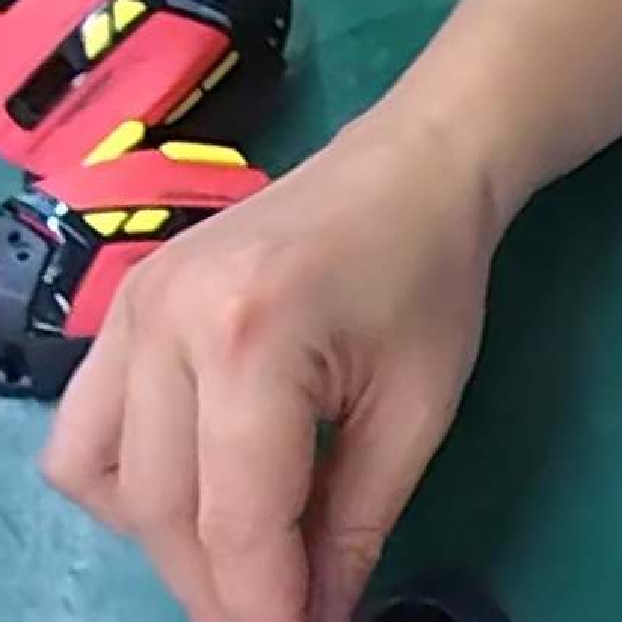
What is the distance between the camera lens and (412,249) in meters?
0.260

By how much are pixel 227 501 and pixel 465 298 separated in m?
0.083

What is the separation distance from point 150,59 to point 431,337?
0.161 meters

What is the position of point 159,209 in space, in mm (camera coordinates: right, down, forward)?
(-46, -31, 350)

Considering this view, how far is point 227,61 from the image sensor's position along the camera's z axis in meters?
0.382

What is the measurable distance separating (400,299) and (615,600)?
0.120m

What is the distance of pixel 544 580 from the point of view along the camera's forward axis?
0.309m

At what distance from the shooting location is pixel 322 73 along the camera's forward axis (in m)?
0.411

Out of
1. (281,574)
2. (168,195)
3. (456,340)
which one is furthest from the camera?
(168,195)

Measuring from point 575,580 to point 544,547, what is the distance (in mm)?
13

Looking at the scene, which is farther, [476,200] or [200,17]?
[200,17]

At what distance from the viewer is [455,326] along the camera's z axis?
10.64 inches

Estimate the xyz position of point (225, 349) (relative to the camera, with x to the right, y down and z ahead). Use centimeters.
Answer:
(-1.8, 0.8, 23.7)

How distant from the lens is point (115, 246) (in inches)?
13.40

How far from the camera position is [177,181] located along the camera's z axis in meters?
0.360

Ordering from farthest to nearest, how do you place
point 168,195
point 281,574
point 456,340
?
1. point 168,195
2. point 456,340
3. point 281,574

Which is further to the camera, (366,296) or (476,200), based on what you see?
(476,200)

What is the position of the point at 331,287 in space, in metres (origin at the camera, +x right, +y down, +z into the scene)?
(0.005, -0.005, 0.244)

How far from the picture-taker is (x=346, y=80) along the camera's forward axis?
0.410 metres

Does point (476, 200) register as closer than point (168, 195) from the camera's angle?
Yes

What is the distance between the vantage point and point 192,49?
1.234 ft

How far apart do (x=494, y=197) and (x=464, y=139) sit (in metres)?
0.018

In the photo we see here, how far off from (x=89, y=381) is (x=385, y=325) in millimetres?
72
